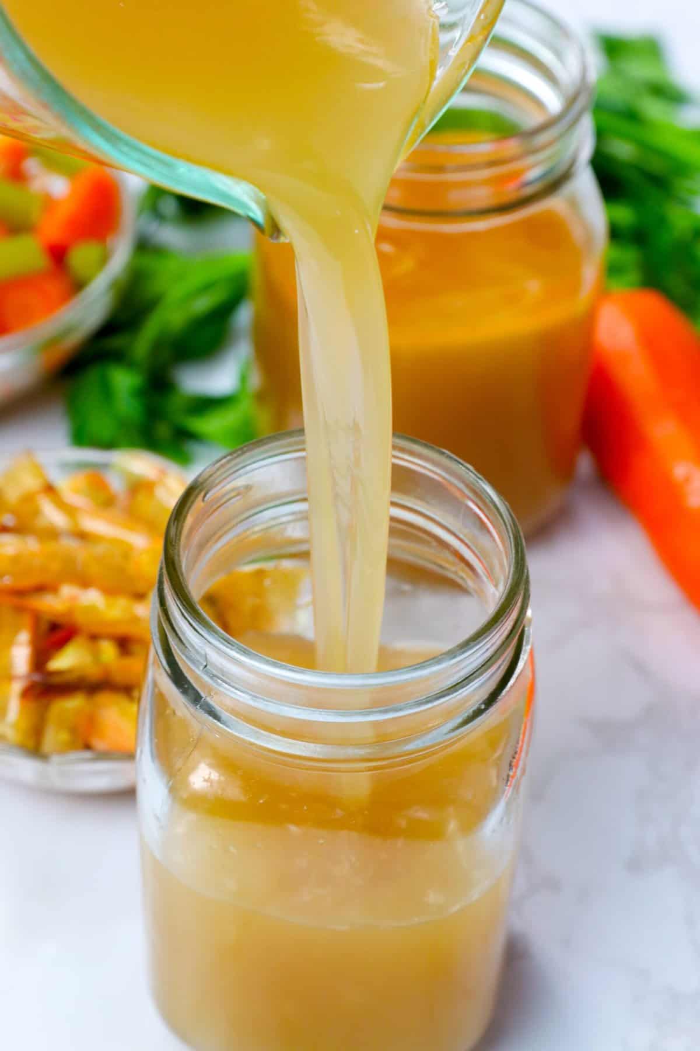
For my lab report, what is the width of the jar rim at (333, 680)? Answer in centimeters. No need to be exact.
approximately 8 centimeters
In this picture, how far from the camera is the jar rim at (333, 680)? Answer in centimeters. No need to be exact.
approximately 48 centimeters
